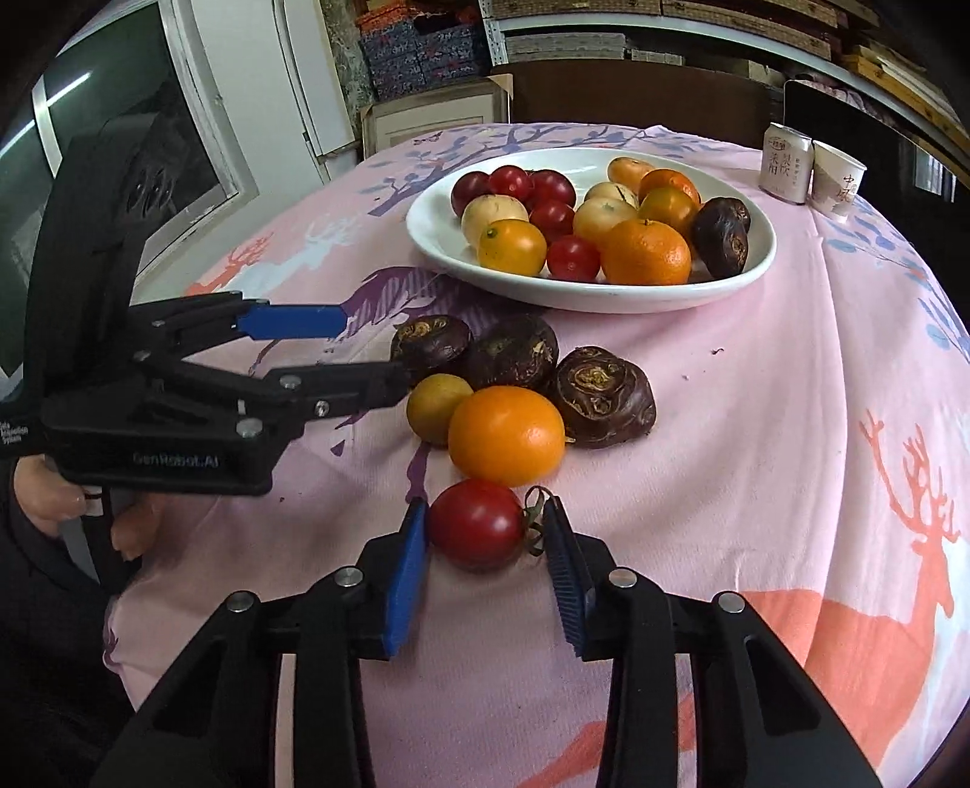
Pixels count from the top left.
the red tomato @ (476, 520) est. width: 3.1 centimetres
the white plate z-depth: 24.3 centimetres
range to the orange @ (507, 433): 12.0 centimetres
